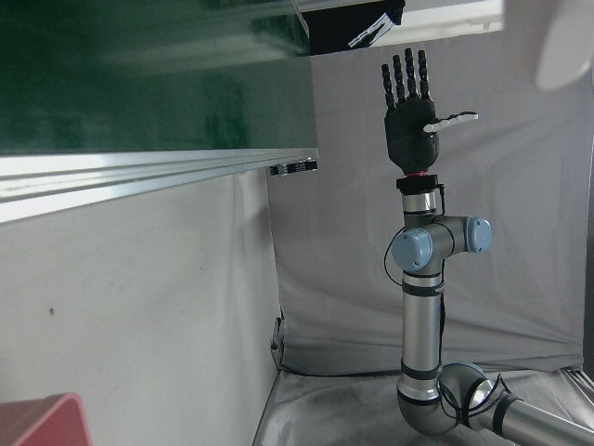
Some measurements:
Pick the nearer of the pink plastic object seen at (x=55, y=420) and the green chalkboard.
green chalkboard
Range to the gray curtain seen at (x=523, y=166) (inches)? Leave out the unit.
47.6
